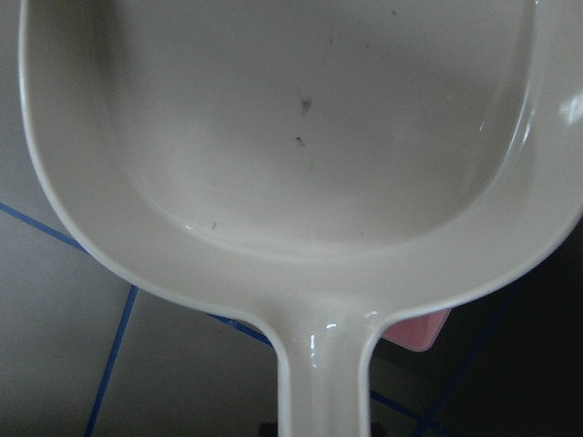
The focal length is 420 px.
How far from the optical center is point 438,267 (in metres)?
0.160

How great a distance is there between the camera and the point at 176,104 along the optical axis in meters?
0.189

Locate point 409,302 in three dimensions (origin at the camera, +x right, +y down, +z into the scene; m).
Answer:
(0.041, 0.028, 0.147)

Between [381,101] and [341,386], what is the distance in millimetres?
117

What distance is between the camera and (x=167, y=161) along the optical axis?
0.190 metres

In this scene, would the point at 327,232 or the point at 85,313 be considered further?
the point at 85,313

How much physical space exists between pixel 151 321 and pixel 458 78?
0.495 meters

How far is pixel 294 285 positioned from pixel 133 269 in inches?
2.34

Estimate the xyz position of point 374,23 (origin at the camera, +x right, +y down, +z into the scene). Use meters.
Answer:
(0.035, -0.083, 0.177)

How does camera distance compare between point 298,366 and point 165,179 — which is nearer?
point 298,366

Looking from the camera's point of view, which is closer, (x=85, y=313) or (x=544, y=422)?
(x=544, y=422)

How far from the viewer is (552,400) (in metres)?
0.463

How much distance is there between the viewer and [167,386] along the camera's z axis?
0.579 meters

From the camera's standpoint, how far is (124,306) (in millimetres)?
560

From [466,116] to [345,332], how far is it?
0.351ft

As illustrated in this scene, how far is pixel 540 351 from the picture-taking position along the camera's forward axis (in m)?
0.453

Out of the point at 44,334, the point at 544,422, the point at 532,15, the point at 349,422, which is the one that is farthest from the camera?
the point at 44,334

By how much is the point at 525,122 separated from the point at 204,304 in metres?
0.148

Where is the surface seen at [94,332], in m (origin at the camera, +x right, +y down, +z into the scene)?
(-0.272, 0.154, 0.584)

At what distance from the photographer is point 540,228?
14.8 centimetres

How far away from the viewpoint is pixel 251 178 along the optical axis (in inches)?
7.42

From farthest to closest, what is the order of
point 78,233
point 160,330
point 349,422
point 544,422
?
point 160,330 > point 544,422 > point 78,233 > point 349,422

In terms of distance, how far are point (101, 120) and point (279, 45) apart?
0.085 metres
